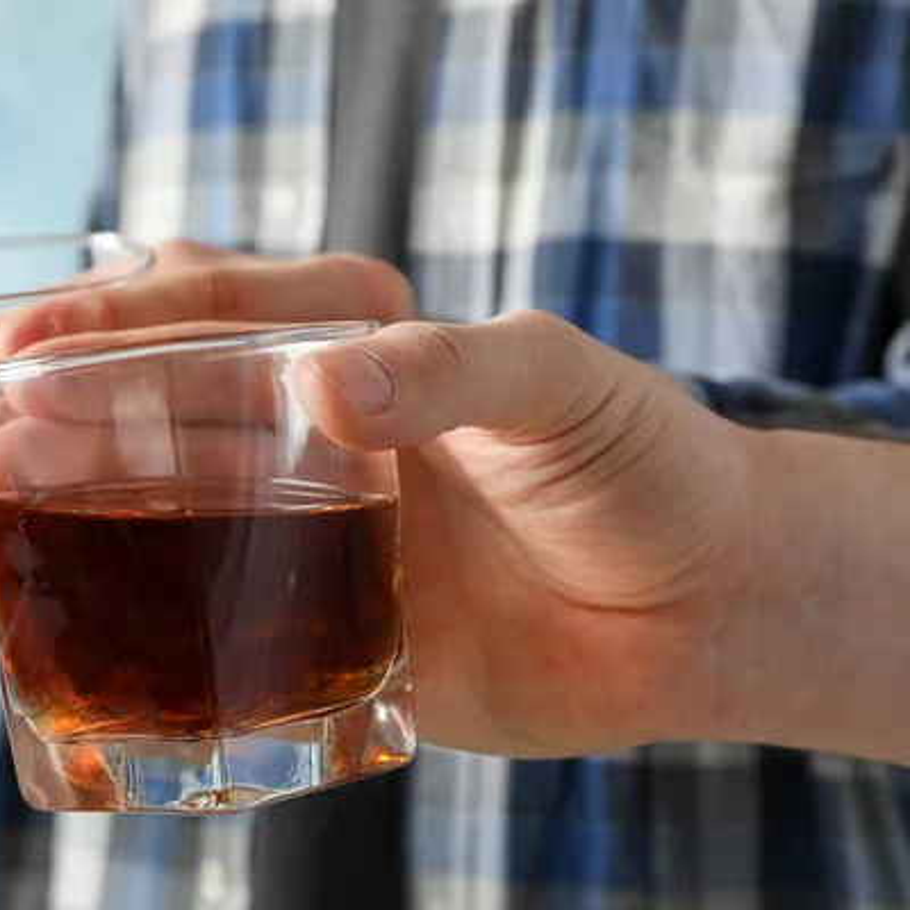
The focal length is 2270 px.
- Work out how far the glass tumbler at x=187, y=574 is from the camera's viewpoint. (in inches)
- 16.2 in.
